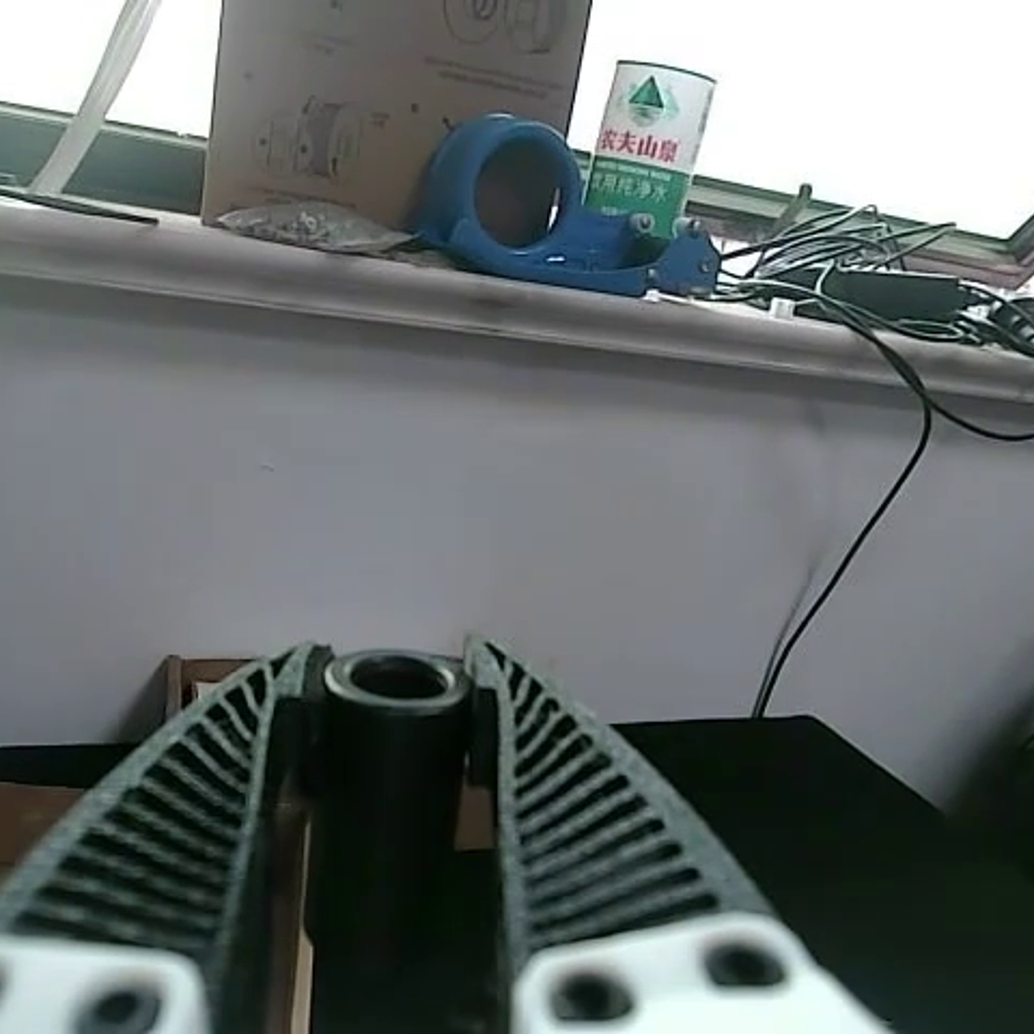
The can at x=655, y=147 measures 5.6 centimetres across.
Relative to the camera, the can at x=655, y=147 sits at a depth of 53.2 centimetres.
